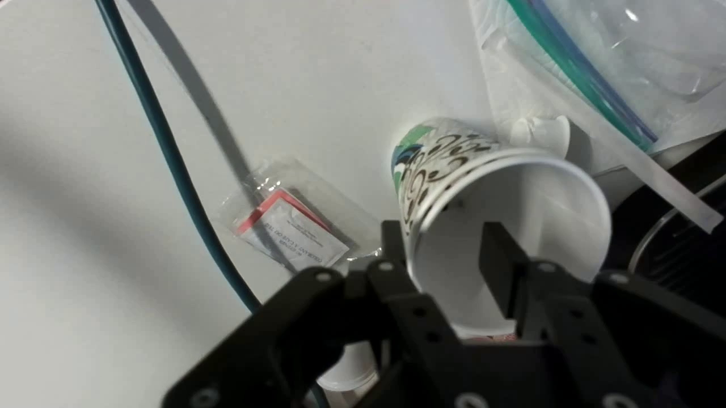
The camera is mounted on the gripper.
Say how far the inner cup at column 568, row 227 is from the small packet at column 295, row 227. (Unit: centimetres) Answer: Roughly 17.0 cm in a straight line.
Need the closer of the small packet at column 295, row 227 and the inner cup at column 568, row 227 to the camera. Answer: Pretty sure it's the inner cup.
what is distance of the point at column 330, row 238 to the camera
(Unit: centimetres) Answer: Around 29.4 cm.
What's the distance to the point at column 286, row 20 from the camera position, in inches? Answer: That's 9.2 in.
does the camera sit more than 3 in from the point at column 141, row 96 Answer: yes
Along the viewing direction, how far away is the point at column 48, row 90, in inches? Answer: Around 9.2 in.
